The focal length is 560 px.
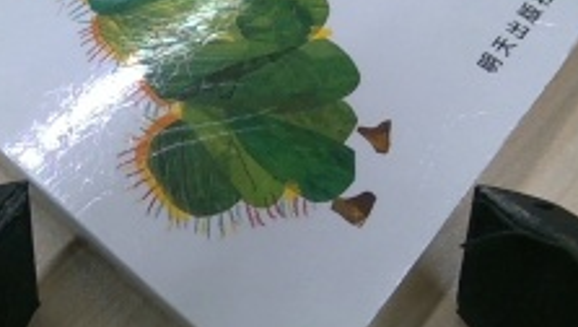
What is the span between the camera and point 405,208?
98 millimetres

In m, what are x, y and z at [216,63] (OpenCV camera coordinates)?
(-0.013, -0.018, 0.103)

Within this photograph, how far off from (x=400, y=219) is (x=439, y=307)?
0.024 meters

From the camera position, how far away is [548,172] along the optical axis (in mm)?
125

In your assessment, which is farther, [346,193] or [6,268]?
[346,193]

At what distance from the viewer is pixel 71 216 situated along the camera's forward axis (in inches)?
3.46

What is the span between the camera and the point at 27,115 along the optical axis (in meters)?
0.093

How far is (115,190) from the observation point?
0.090 meters

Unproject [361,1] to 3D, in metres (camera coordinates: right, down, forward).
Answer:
(0.013, -0.031, 0.114)

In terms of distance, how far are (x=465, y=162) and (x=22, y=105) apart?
0.255 ft

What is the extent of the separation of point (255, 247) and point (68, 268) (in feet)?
0.123

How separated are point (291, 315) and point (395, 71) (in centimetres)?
4.9

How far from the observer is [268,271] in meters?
0.089

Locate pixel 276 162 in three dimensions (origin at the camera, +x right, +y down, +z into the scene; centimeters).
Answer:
(-0.3, 0.0, 9.7)

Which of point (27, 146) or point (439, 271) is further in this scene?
point (439, 271)

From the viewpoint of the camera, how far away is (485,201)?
0.307 feet

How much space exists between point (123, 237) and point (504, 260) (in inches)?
2.25

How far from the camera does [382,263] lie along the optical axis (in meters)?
0.093

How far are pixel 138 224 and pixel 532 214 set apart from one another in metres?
0.058

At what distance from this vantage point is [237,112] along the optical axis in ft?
0.325
